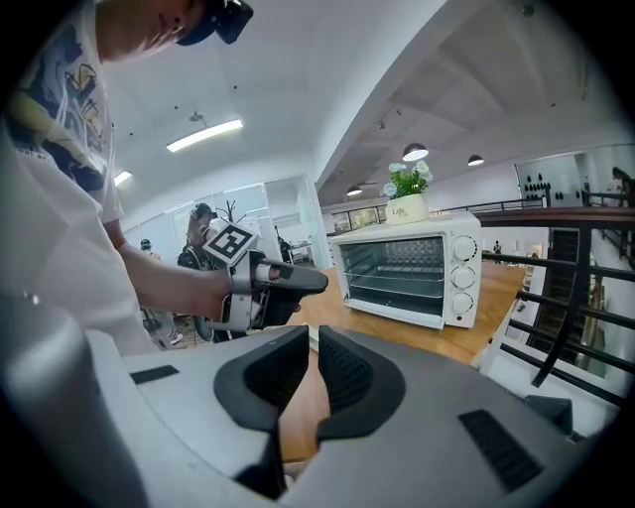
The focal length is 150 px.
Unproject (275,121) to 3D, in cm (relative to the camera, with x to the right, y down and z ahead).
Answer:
(-76.1, -241.9, 219.1)

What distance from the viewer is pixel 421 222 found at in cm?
34.7

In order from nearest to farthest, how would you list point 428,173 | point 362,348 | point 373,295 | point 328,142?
point 362,348
point 428,173
point 373,295
point 328,142

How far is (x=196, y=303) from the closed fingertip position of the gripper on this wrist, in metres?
0.176

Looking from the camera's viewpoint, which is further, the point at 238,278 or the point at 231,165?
the point at 231,165

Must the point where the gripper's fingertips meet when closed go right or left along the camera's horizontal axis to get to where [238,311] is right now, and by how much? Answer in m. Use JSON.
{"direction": "left", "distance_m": 0.097}

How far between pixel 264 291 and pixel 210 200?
3449mm

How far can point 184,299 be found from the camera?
16.5 cm

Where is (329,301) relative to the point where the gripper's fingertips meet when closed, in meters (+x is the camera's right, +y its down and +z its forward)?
(0.066, 0.165, 0.535)

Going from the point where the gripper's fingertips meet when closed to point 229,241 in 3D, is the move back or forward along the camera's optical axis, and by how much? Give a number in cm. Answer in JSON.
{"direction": "forward", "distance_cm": 9.9}

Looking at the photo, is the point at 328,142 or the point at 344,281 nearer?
the point at 344,281

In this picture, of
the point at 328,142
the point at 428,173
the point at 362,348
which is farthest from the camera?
the point at 328,142

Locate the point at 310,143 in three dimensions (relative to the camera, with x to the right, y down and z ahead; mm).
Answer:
(-140, -2392, 2858)

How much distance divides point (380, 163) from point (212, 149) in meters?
4.623

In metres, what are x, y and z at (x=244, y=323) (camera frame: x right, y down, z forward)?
(-0.095, 0.095, 0.175)

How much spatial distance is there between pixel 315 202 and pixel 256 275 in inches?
124.27

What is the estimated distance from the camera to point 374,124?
8.039 feet

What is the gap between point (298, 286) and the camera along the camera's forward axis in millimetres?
219

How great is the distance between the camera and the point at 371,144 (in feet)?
10.613

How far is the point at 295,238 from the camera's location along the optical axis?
161.16 inches

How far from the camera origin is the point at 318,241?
3.387 meters

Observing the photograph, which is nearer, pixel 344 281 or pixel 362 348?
pixel 362 348

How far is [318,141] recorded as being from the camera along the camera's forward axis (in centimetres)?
237.7

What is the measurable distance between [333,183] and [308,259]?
2851 millimetres

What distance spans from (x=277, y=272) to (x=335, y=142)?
7.437ft

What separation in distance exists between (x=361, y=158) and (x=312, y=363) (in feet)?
15.910

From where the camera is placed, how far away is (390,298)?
1.499 feet
